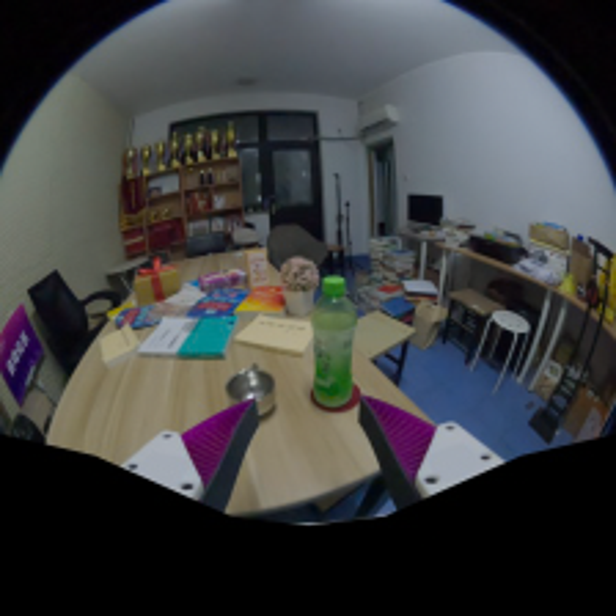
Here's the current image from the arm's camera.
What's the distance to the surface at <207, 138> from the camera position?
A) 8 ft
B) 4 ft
A) 8 ft
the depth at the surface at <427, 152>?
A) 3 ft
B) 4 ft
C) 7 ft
C) 7 ft
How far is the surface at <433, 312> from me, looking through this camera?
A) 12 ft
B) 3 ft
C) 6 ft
C) 6 ft
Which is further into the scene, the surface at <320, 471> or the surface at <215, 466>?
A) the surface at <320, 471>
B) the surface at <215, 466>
A) the surface at <320, 471>
